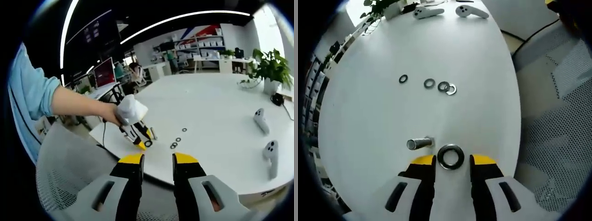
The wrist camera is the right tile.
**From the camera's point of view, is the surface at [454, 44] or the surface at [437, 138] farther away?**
The surface at [454, 44].

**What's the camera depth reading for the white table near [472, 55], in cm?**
~17.2 cm.

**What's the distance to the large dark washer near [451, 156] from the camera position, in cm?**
~12.5 cm.

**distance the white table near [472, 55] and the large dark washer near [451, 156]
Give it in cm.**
~18.7 cm.

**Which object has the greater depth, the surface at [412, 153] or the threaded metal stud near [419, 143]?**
The surface at [412, 153].

